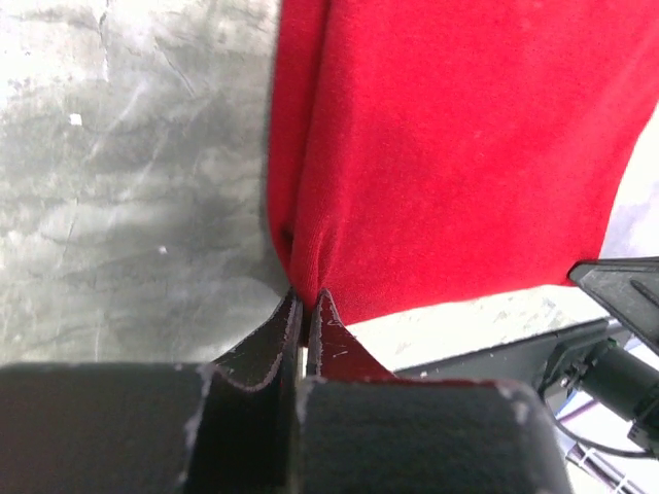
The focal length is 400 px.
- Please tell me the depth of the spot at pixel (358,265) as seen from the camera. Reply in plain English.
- Maybe 0.172 meters.
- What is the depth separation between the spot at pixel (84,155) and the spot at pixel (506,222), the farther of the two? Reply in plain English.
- 0.116 meters behind.
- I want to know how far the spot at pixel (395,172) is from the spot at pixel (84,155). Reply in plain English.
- The distance is about 0.109 meters.
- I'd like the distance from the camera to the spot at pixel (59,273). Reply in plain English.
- Roughly 0.114 meters.
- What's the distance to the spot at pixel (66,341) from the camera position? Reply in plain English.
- Maybe 0.124 meters.
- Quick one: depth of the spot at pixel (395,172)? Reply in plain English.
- That's 0.163 meters.
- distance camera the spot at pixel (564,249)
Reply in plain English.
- The depth is 0.261 meters.
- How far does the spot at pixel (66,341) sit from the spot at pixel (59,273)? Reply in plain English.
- I'd say 0.025 meters.
